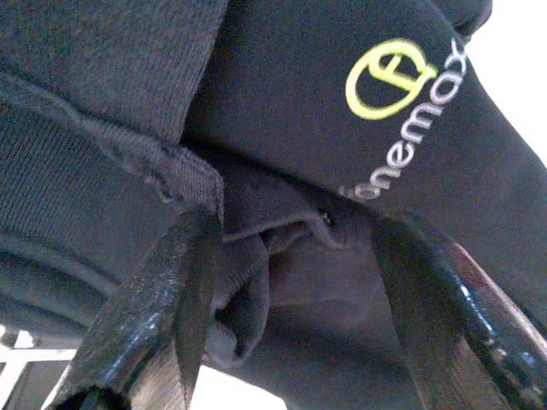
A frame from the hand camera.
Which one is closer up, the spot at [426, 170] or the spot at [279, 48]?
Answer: spot at [279, 48]
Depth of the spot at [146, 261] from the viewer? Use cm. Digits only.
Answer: 6.8
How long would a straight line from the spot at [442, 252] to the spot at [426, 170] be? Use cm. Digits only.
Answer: 5.3
